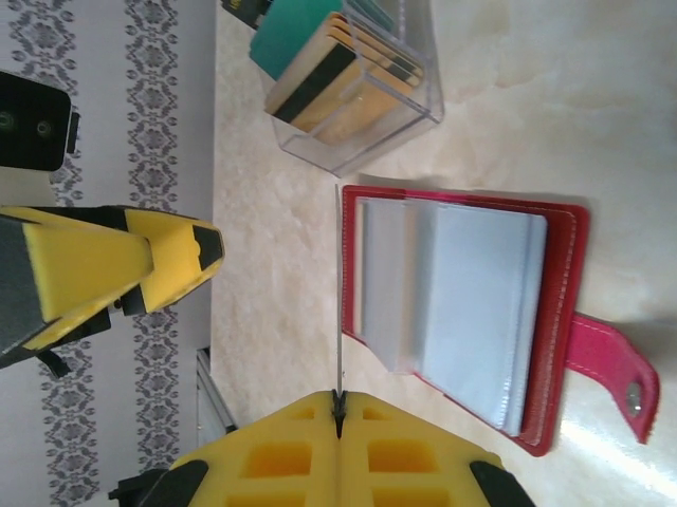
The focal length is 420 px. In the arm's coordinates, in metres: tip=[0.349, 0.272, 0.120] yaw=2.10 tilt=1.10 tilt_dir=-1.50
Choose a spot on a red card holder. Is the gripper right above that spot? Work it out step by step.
Red card holder: at (567, 219)
Where the gripper would land: (603, 349)
Gap right in the image ~ -0.013 m
Gap up in the image ~ 0.047 m
Image right, in the arm's axes = (cos(yaw), sin(yaw)) = (cos(2.10), sin(2.10)) = (-0.505, 0.863)
Image up, in the arm's axes = (-sin(yaw), cos(yaw)) = (-0.863, -0.505)
Move = gap right * image right + gap up * image up = -0.013 * (-0.505, 0.863) + 0.047 * (-0.863, -0.505) = (-0.034, -0.035) m
Target = tip + move = (0.349, 0.272) + (-0.034, -0.035) = (0.315, 0.237) m
Distance to move = sqrt((-0.034)**2 + (-0.035)**2) = 0.049 m
Lined up (within 0.02 m)? 0.049 >= 0.02, so no
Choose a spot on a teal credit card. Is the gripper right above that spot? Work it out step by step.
Teal credit card: at (290, 23)
Where the gripper would land: (603, 349)
Gap right in the image ~ -0.139 m
Gap up in the image ~ 0.160 m
Image right, in the arm's axes = (cos(yaw), sin(yaw)) = (cos(2.10), sin(2.10)) = (-0.505, 0.863)
Image up, in the arm's axes = (-sin(yaw), cos(yaw)) = (-0.863, -0.505)
Move = gap right * image right + gap up * image up = -0.139 * (-0.505, 0.863) + 0.160 * (-0.863, -0.505) = (-0.068, -0.201) m
Target = tip + move = (0.349, 0.272) + (-0.068, -0.201) = (0.281, 0.071) m
Distance to move = sqrt((-0.068)**2 + (-0.201)**2) = 0.212 m
Lined up (within 0.02 m)? 0.212 >= 0.02, so no
